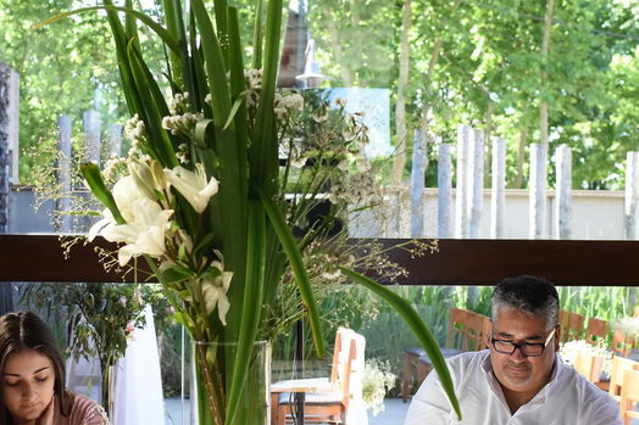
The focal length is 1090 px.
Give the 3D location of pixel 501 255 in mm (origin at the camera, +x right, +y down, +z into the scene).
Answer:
(587, 138, 3546)

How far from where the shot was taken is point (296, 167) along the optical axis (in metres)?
1.82

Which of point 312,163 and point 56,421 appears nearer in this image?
point 312,163

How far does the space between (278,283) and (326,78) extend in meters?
2.50

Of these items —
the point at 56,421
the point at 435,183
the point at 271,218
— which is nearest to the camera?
the point at 271,218

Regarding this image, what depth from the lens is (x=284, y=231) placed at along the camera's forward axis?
1.62 meters

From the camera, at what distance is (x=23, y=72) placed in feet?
13.5

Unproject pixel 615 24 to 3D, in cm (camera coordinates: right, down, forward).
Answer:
(116, -74, 438)

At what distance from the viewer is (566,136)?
4.28 m

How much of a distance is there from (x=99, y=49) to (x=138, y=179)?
262 centimetres

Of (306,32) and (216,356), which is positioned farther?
(306,32)

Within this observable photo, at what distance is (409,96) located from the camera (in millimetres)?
4265

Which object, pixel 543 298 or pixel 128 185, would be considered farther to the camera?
pixel 543 298

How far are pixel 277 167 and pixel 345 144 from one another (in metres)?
0.12

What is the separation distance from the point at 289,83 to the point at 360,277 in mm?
2494

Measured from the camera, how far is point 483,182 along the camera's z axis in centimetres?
416

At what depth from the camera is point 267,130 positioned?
176cm

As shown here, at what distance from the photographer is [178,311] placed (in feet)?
5.86

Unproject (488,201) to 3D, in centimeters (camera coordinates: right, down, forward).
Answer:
(63, -4, 412)

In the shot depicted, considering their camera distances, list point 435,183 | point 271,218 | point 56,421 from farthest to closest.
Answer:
1. point 435,183
2. point 56,421
3. point 271,218

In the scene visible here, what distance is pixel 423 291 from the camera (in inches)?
141

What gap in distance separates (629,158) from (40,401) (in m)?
2.65

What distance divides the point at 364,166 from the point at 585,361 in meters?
2.22
